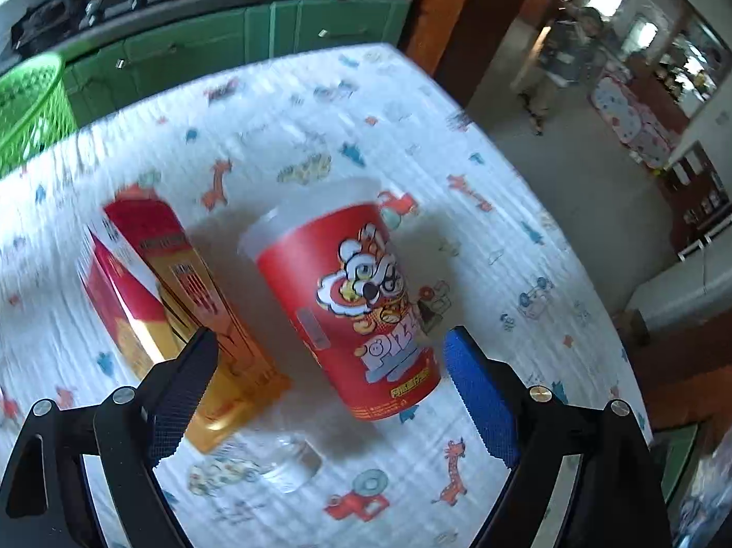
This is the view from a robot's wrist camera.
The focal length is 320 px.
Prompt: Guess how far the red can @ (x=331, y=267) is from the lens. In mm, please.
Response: Approx. 147 mm

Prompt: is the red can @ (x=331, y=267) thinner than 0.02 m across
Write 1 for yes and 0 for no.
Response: 0

